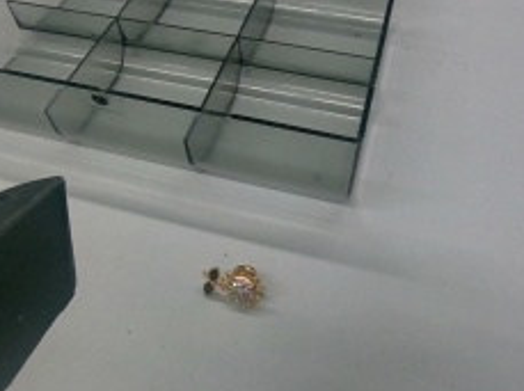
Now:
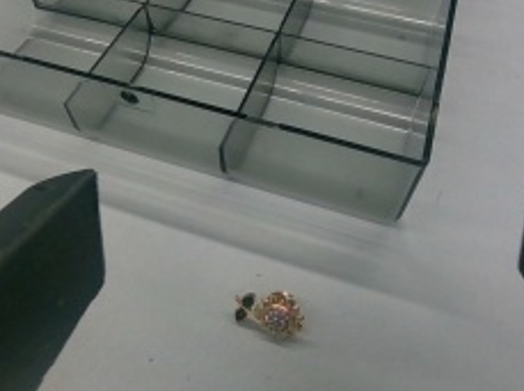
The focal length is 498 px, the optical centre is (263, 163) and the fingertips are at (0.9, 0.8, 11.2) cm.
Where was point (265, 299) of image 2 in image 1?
[228, 272]
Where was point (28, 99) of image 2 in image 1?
[14, 110]
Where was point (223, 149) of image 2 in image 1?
[187, 142]
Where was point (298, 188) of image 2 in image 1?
[260, 174]
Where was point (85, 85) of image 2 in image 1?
[63, 92]
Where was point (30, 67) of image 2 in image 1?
[13, 79]
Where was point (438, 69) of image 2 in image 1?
[375, 59]
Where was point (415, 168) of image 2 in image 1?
[353, 145]
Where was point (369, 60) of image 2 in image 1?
[325, 57]
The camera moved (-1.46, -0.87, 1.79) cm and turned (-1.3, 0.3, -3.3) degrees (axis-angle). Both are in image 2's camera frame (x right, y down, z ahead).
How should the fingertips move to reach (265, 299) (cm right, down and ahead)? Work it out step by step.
Same point in image 1: (228, 272)
Lens distortion: small
With the camera's turn undone = (228, 272) rotated by (1.3, -0.3, 3.3) degrees = (220, 258)
Disparity in x = 220 − 265 = -45 px
Pixels from centre = 220 − 263 = -43 px
Depth = (focal length × move right − pixels from centre × move ahead) ÷ disparity = (498 × (-1.46) − (-43) × 1.79) ÷ (-45) = (-727.08 − (-76.97)) ÷ (-45) = -650.11 ÷ (-45) = 14.4 cm
Right of the camera = (x − centre x) × depth ÷ focal length = (265 − 263) × 14.4 ÷ 498 = 0.1 cm
Down from the camera = (y − centre y) × depth ÷ focal length = (299 − 163) × 14.4 ÷ 498 = 3.9 cm
From the fingertips = (right, down, depth) − fingertips = (0.1, 3.9, 14.4) − (0.9, 0.8, 11.2) = (-0.8, 3.1, 3.2) cm
Would the fingertips close on that exact spot? no
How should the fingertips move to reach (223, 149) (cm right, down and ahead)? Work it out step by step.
Same point in image 1: (187, 142)
Lens distortion: small
With the camera's turn undone = (187, 142) rotated by (1.3, -0.3, 3.3) degrees = (186, 126)
Disparity in x = 186 − 223 = -37 px
Pixels from centre = 186 − 263 = -77 px
Depth = (focal length × move right − pixels from centre × move ahead) ÷ disparity = (498 × (-1.46) − (-77) × 1.79) ÷ (-37) = (-727.08 − (-137.83)) ÷ (-37) = -589.25 ÷ (-37) = 15.9 cm
Right of the camera = (x − centre x) × depth ÷ focal length = (223 − 263) × 15.9 ÷ 498 = -1.3 cm
Down from the camera = (y − centre y) × depth ÷ focal length = (149 − 163) × 15.9 ÷ 498 = -0.4 cm
From the fingertips = (right, down, depth) − fingertips = (-1.3, -0.4, 15.9) − (0.9, 0.8, 11.2) = (-2.2, -1.2, 4.7) cm
Would the fingertips close on that exact spot? no
